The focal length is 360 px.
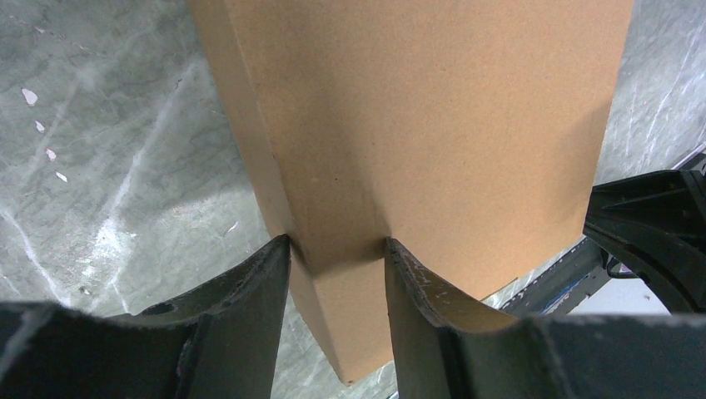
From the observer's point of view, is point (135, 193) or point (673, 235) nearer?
point (135, 193)

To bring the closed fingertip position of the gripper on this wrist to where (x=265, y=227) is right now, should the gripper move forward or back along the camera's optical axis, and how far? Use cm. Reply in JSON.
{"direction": "forward", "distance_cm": 4.0}

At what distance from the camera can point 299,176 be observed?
0.389 feet

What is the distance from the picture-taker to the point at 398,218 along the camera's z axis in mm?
147

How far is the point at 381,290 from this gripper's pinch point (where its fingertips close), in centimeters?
3.2

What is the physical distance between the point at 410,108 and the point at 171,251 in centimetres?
12.7

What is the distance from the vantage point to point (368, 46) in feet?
0.367

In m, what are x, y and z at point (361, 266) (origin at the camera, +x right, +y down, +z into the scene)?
(0.004, 0.027, 0.148)

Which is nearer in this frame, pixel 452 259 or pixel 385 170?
pixel 385 170

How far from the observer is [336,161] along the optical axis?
0.403 feet

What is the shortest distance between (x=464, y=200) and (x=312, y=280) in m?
0.076

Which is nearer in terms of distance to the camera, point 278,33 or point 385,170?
point 278,33

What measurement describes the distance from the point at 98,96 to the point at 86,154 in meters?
0.023

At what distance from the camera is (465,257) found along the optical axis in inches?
7.12

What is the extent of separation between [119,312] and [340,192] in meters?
0.126

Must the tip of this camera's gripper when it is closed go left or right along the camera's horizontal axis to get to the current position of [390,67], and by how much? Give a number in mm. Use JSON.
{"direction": "right", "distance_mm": 19}

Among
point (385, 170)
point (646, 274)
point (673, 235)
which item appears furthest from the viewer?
point (646, 274)

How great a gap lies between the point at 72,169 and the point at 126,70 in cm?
4.3

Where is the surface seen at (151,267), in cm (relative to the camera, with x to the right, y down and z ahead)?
(-9.4, 3.1, 16.7)

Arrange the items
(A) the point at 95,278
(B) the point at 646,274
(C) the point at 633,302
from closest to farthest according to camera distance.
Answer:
(A) the point at 95,278 → (B) the point at 646,274 → (C) the point at 633,302

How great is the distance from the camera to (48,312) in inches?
1.37

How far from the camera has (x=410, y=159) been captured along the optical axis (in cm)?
13.7

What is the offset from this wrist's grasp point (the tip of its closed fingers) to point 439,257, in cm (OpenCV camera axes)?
(4.7, 0.9, 2.1)

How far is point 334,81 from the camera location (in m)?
0.111

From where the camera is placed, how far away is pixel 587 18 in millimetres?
154

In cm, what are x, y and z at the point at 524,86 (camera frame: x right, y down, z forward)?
(7.3, -4.9, 15.2)
